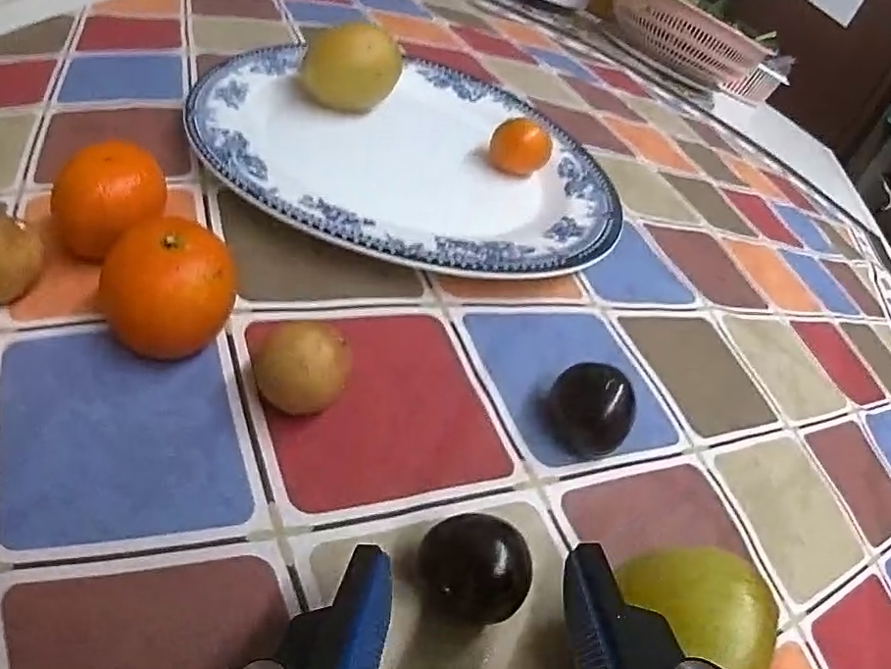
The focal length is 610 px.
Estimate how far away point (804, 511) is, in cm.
22.2
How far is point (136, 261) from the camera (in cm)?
13.7
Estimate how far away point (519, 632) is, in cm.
14.6
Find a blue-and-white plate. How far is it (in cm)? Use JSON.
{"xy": [399, 181], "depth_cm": 25.4}
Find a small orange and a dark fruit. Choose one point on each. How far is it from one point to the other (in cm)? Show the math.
Small orange: at (111, 185), depth ≈ 15.0 cm
Dark fruit: at (475, 562), depth ≈ 13.3 cm
Offset across the image ≈ 14.9 cm
Depth offset = 15.0 - 13.3 = 1.7 cm
Total distance = √(offset across the image² + depth offset²) = √(14.9² + 1.7²) = 15.0 cm
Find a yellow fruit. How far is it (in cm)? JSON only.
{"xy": [350, 71], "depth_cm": 25.5}
